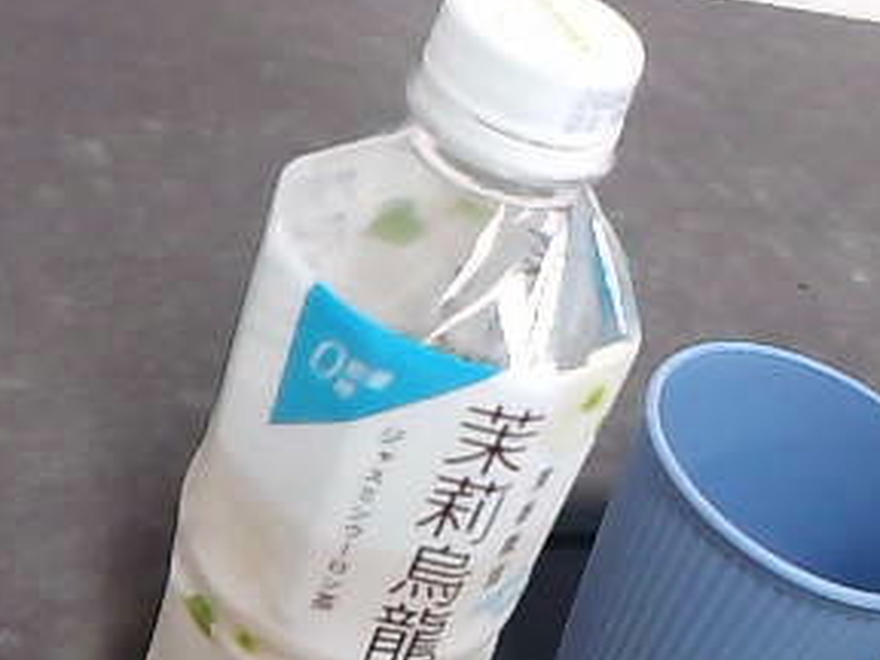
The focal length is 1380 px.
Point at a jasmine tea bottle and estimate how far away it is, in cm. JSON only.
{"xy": [383, 560], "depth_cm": 22.2}
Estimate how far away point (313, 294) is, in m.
0.20
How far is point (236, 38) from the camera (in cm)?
60.7
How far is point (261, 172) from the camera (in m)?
0.53
